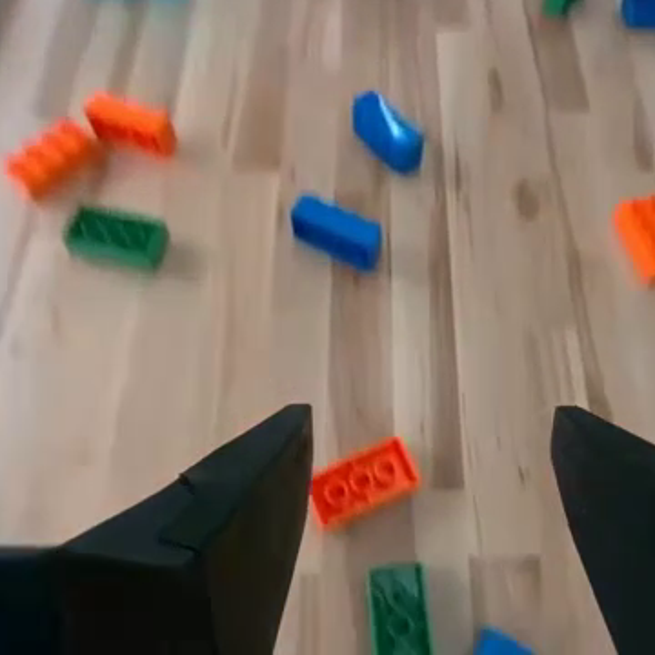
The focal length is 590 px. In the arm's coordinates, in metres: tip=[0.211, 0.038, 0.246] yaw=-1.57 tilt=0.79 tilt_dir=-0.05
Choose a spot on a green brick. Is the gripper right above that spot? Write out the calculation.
Green brick: at (397, 604)
Spot straight below the gripper: (388, 557)
Offset right in the image ≈ 0.004 m
Offset up in the image ≈ -0.026 m
Image right, in the arm's axes = (cos(yaw), sin(yaw)) = (cos(-1.57), sin(-1.57)) = (0.001, -1.000)
Image up, in the arm's axes = (-sin(yaw), cos(yaw)) = (1.000, 0.001)
Move = offset right × image right + offset up × image up = 0.004 × (0.001, -1.000) + (-0.026) × (1.000, 0.001) = (-0.026, -0.004) m
Target = tip + move = (0.211, 0.038) + (-0.026, -0.004) = (0.185, 0.034) m
Distance to move = √((-0.026)² + (-0.004)²) = 0.026 m
Lined up (within 0.02 m)? 0.026 ≥ 0.02, so no
